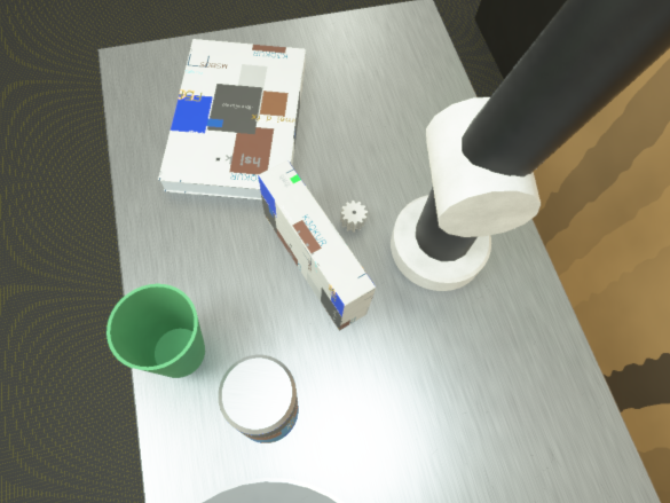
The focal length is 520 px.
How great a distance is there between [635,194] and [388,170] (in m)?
0.45

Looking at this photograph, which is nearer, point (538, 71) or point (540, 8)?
point (538, 71)

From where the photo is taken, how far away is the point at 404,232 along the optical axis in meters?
0.60

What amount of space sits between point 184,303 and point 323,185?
0.25m

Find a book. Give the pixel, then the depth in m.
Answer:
(233, 118), 0.661 m

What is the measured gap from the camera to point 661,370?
0.87 meters

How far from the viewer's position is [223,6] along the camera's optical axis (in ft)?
6.58

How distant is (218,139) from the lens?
0.65 meters

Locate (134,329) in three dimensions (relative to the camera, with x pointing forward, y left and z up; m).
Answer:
(0.510, 0.199, -0.077)

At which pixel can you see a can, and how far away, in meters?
[259,399], 0.430 meters

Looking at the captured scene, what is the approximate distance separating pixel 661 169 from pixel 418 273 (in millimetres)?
467

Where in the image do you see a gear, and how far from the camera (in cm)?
[353,215], 61.7 cm

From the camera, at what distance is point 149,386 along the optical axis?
548 millimetres

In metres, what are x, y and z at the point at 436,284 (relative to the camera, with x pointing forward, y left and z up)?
(0.586, -0.115, -0.038)

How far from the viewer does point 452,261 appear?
58.5 centimetres

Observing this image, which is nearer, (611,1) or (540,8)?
(611,1)

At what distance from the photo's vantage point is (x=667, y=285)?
81.9 centimetres

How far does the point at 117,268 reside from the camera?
155.1 centimetres

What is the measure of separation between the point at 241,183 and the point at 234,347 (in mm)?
195

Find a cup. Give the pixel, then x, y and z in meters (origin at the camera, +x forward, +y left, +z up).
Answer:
(157, 331), at (0.553, 0.191, -0.086)
